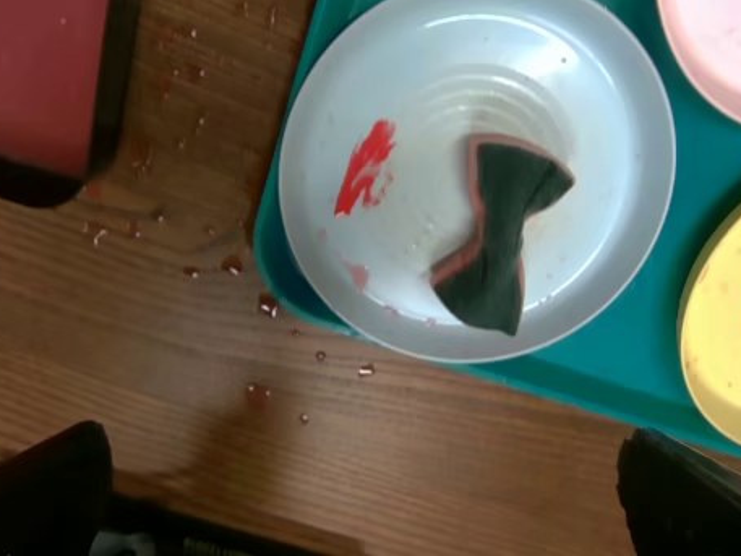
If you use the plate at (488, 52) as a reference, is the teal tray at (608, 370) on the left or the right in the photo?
right
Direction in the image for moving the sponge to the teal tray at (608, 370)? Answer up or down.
down
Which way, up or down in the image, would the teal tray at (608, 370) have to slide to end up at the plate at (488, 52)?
up
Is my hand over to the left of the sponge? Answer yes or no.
yes
